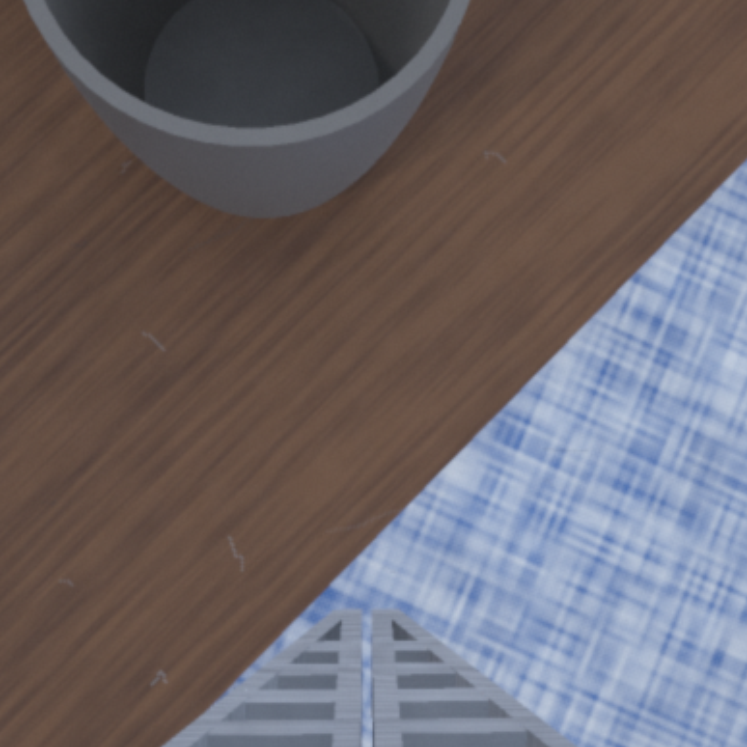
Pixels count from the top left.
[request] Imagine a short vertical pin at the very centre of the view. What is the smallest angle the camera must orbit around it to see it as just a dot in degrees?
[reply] 6
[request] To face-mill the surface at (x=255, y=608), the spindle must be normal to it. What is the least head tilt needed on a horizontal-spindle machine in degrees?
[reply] 90
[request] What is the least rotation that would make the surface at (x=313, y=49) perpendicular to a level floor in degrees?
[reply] 90
